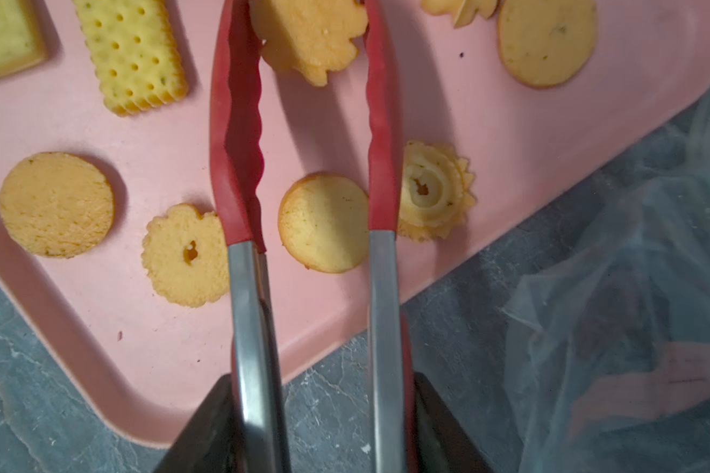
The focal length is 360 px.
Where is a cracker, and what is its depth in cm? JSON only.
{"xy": [549, 9], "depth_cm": 14.7}
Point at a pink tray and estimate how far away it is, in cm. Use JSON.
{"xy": [140, 351], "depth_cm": 16.1}
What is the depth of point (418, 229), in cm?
15.5
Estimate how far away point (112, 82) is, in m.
0.141
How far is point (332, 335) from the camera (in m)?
0.157
